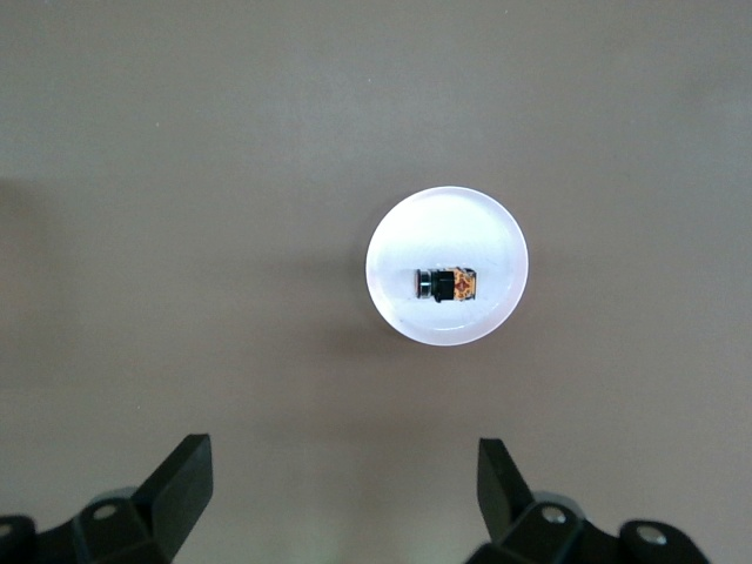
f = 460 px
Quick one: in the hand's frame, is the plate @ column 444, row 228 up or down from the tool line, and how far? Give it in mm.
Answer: Shift 81 mm up.
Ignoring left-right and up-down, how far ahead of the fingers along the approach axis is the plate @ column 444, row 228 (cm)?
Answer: Roughly 37.1 cm ahead of the tips.
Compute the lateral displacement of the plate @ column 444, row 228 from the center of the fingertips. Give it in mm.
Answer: About 90 mm to the right, I think.
